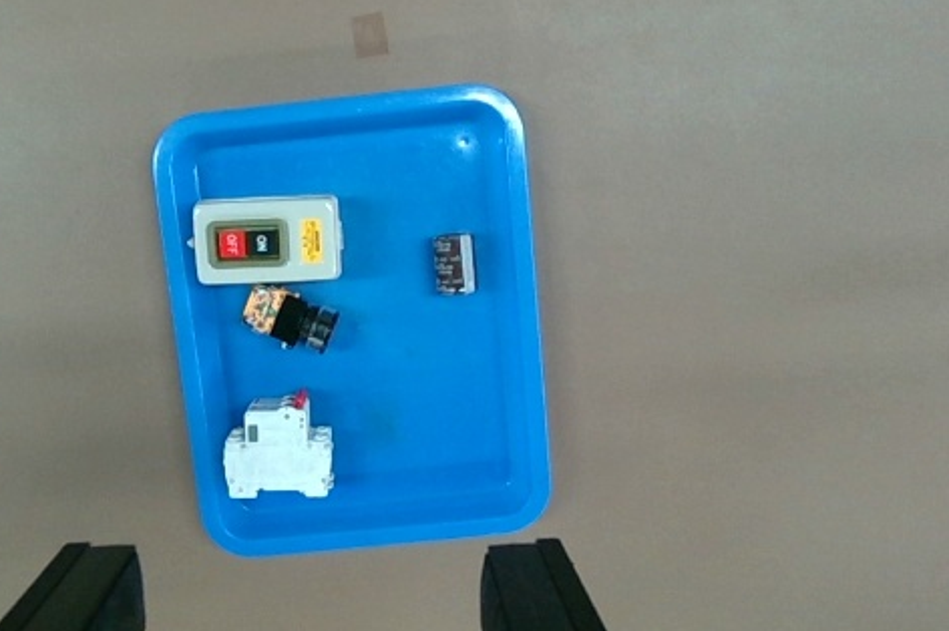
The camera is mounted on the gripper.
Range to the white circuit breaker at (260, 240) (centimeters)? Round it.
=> Approx. 53 cm
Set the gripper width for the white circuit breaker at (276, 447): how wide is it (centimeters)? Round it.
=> Approx. 8 cm
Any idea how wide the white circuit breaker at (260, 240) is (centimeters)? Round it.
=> Approx. 6 cm
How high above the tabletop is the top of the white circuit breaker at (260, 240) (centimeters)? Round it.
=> Approx. 5 cm
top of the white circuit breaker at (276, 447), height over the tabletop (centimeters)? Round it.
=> Approx. 4 cm
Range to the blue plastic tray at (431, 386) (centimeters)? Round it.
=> Approx. 60 cm
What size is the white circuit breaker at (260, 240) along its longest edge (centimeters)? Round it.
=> Approx. 10 cm
